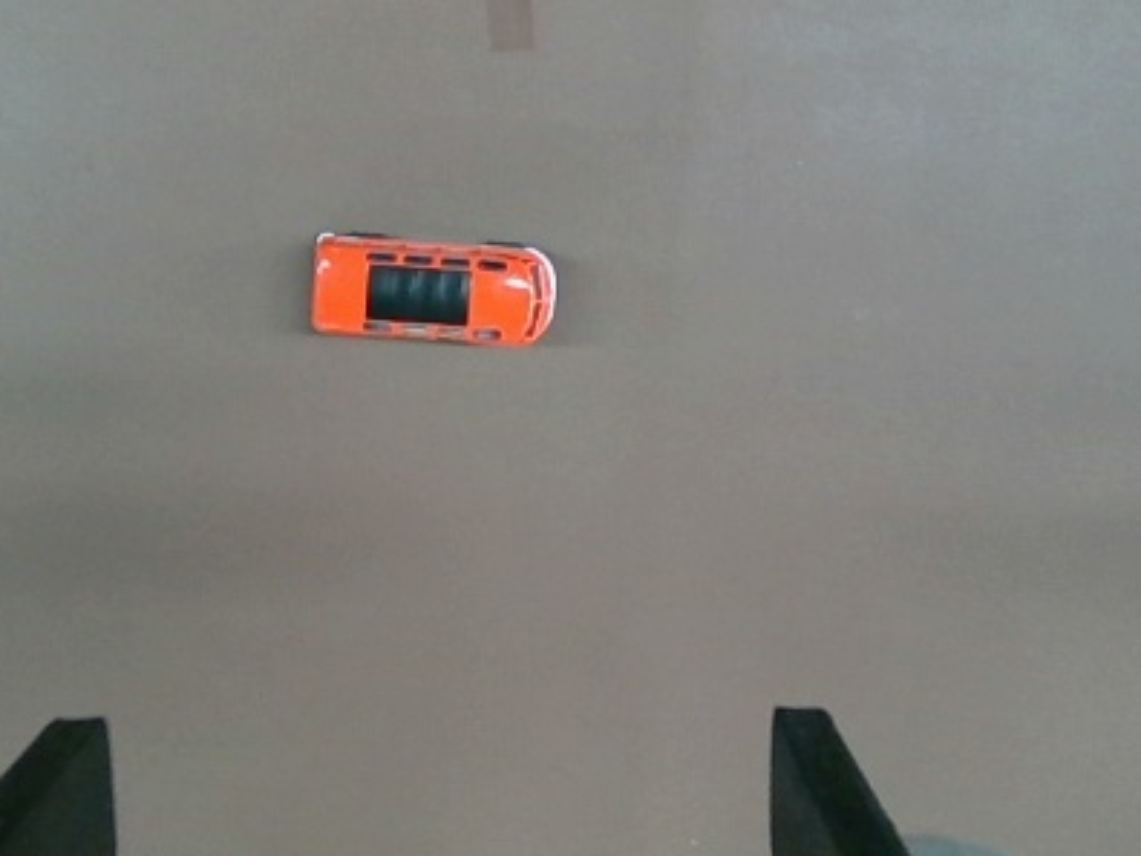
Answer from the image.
Query: Can you estimate how wide the bus seen at <427, 292> actually is?
(1) 92 millimetres
(2) 25 millimetres
(3) 48 millimetres
Result: 3
Query: Quick one: depth of the bus seen at <427, 292>?
(1) 319 millimetres
(2) 548 millimetres
Result: 2
